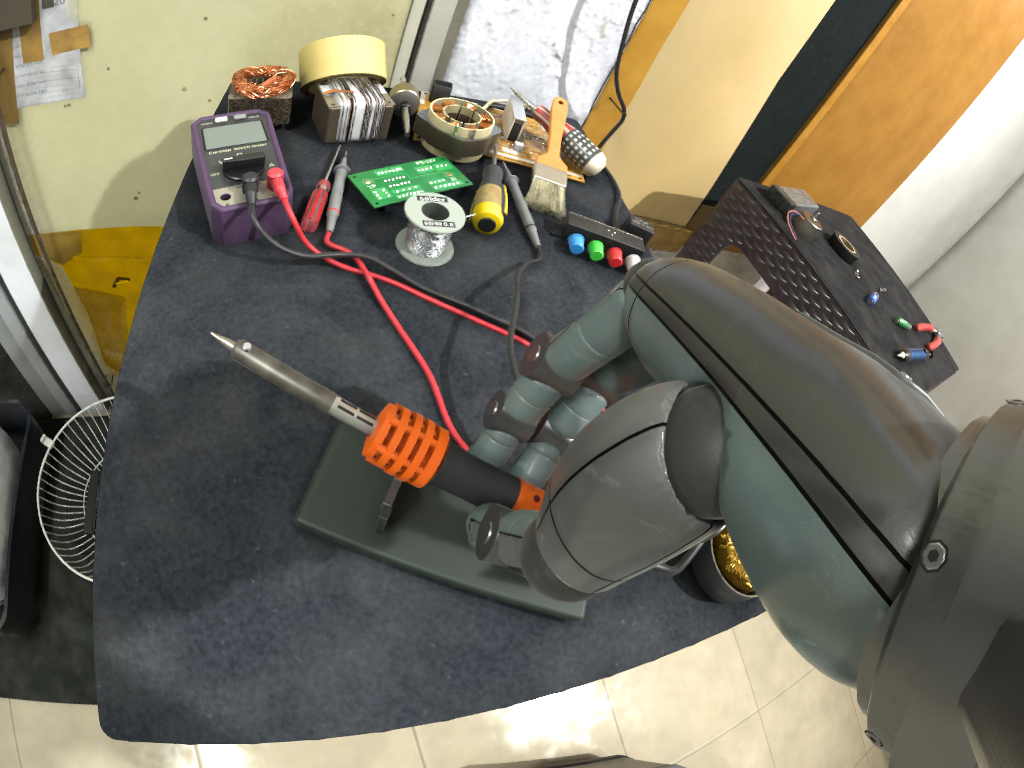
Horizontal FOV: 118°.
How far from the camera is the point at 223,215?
26.3 cm

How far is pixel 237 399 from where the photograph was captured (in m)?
0.237

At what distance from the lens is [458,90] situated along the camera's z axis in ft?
1.770

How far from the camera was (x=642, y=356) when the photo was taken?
121 mm

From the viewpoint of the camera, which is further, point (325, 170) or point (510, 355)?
point (325, 170)

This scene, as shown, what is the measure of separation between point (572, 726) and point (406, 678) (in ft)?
2.794

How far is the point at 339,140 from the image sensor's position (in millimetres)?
375

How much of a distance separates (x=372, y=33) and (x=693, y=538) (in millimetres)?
579

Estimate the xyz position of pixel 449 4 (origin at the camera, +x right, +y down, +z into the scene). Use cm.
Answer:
(-6.8, -41.3, 43.0)

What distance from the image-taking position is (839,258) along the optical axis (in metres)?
0.682

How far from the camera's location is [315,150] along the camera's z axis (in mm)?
365

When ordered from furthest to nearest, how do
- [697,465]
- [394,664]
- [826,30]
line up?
[826,30]
[394,664]
[697,465]

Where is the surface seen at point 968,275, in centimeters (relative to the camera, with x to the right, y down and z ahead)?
(163.8, -38.9, 122.5)

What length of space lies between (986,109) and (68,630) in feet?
7.462

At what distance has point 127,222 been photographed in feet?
1.721

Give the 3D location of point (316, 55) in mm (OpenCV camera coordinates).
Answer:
(-169, -283, 342)

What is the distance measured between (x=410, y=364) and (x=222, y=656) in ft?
0.618

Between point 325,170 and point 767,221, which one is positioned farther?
point 767,221

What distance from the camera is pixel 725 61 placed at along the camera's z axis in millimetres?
566

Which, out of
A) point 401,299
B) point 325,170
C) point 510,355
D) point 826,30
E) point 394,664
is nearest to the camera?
point 394,664

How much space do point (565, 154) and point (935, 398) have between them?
1811 mm

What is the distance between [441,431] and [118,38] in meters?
0.569

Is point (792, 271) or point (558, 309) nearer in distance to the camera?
point (558, 309)
